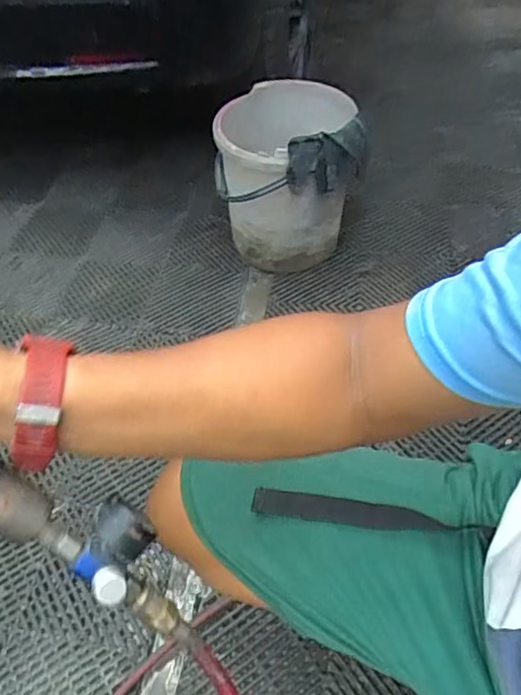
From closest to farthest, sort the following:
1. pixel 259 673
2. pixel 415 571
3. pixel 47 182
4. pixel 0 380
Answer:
pixel 0 380
pixel 415 571
pixel 259 673
pixel 47 182

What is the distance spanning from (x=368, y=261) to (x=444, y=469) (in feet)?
2.69

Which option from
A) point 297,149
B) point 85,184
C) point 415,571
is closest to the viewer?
point 415,571

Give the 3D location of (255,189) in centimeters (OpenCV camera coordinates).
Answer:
(-1.1, -30.6, 108.7)

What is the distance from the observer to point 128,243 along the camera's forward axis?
4.639 feet

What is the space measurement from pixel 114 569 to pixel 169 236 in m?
1.12

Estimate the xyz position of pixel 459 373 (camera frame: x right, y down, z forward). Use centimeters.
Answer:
(10.8, 1.4, 30.5)

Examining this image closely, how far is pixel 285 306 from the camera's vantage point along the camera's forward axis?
4.140ft

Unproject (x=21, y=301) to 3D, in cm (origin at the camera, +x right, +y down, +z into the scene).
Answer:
(-52.6, -10.2, 122.9)

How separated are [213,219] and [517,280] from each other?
1224 mm

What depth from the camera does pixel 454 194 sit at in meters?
1.49

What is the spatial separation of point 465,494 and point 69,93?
1.16 metres

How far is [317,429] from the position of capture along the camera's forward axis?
14.64 inches

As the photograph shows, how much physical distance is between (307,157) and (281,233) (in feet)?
0.67

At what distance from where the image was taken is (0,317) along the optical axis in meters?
1.20

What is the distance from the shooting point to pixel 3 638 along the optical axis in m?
0.80

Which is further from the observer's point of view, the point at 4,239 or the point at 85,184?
the point at 85,184

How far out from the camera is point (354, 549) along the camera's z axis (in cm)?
51.3

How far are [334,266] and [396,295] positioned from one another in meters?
0.17

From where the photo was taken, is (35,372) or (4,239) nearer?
(35,372)

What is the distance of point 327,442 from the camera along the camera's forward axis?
0.38 m

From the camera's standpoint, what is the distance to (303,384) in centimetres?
35.7

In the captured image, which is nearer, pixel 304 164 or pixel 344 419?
pixel 344 419
